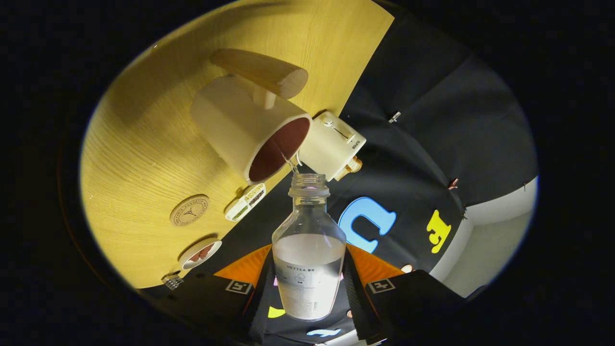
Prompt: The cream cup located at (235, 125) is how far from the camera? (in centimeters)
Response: I'd say 8.5 centimeters.

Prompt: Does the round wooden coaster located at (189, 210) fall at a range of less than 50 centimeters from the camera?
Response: yes

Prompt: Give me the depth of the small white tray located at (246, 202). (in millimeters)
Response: 392 millimeters from the camera.

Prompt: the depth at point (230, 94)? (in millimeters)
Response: Roughly 88 millimeters.

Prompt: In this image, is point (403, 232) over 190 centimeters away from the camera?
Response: no

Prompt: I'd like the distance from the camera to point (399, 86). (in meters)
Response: Point (399, 86) sits about 0.730 meters away.

